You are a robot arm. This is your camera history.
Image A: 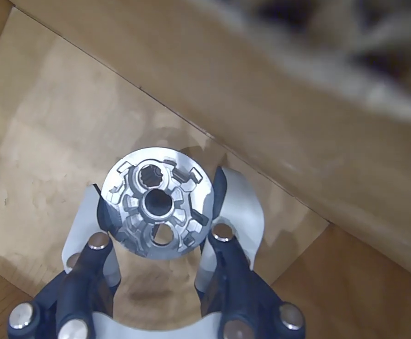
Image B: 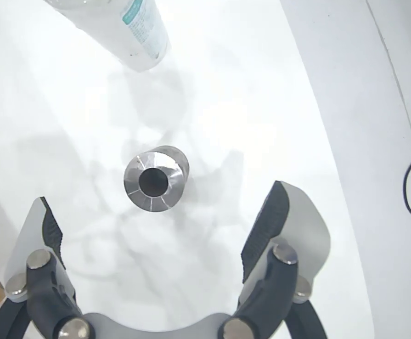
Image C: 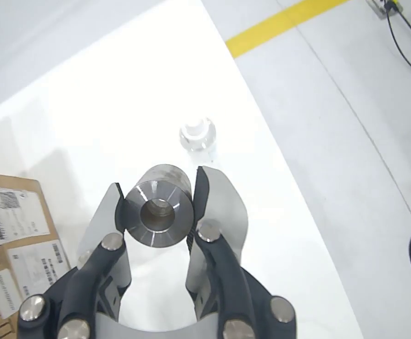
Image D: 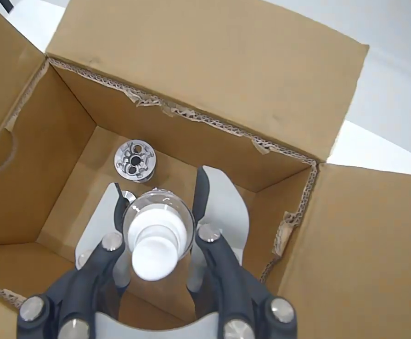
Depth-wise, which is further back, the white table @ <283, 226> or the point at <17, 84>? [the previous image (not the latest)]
The point at <17, 84>.
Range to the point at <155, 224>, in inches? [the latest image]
3.5 inches.
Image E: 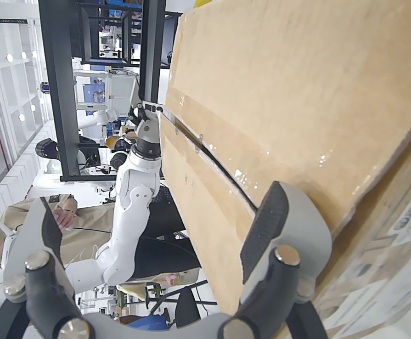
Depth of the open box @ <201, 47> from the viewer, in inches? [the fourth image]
8.6 inches.
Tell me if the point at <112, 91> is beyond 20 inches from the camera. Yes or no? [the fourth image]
No.
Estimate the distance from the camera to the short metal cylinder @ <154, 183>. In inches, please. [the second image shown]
5.0 inches.
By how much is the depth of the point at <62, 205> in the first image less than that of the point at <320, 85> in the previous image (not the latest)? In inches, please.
2.1 inches.
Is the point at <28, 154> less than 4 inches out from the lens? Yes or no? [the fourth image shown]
No.
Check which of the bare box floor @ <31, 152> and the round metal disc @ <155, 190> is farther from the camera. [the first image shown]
The bare box floor.
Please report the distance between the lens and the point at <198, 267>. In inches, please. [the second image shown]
7.6 inches.
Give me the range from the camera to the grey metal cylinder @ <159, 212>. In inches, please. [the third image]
4.5 inches.
